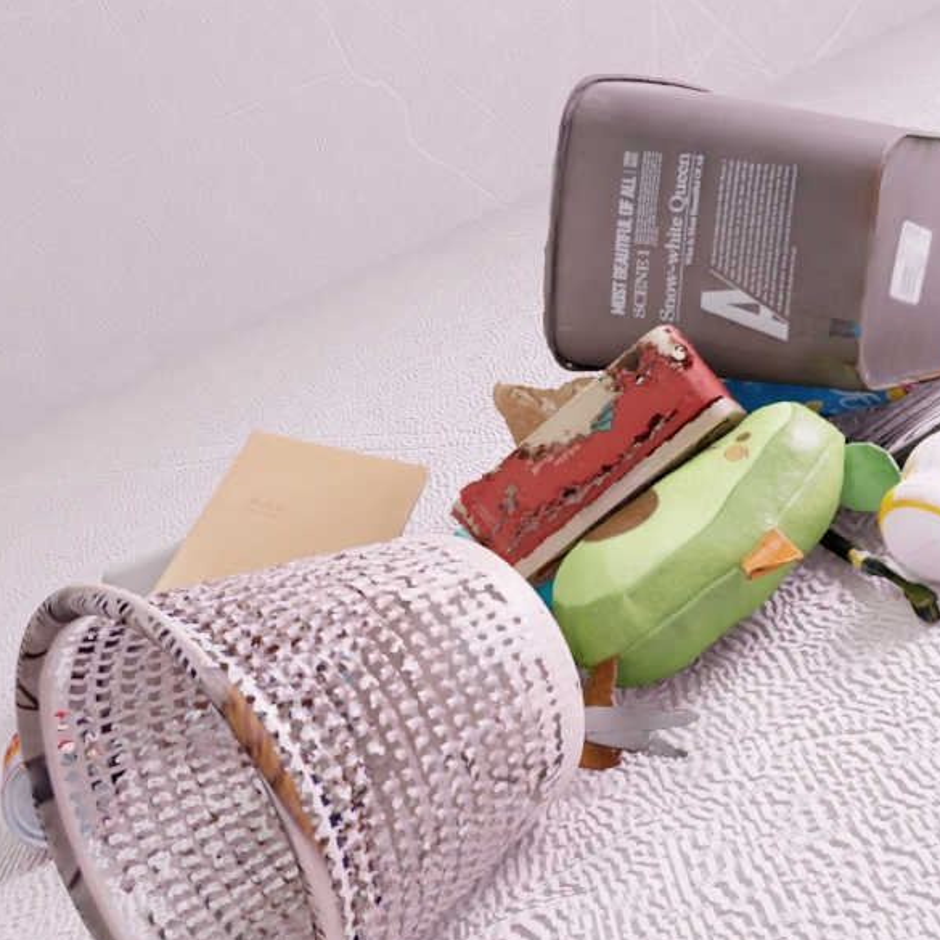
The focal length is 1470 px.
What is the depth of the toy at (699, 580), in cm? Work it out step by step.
Edges: (838, 429), (588, 740)
Real size across the view: about 22.0 cm
Size in pixels = sqrt((838 - 588)^2 + (740 - 429)^2) = 399 px
Distance from the camera = focal length * real size / size in pixels = 1470 * 22.0 / 399 = 81.1 cm
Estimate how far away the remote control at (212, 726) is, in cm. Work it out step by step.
Edges: (154, 716), (316, 716)
Real size across the view: about 10.9 cm
Size in pixels = 316 - 154 = 162 px
Distance from the camera = focal length * real size / size in pixels = 1470 * 10.9 / 162 = 98.9 cm
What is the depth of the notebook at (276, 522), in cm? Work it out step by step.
Edges: (179, 545), (425, 487)
Real size across the view: about 18.6 cm
Size in pixels = sqrt((425 - 179)^2 + (545 - 487)^2) = 253 px
Distance from the camera = focal length * real size / size in pixels = 1470 * 18.6 / 253 = 108.1 cm
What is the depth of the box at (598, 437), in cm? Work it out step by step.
Edges: (479, 544), (705, 364)
Real size across the view: about 16.8 cm
Size in pixels = sqrt((705 - 479)^2 + (544 - 364)^2) = 289 px
Distance from the camera = focal length * real size / size in pixels = 1470 * 16.8 / 289 = 85.5 cm
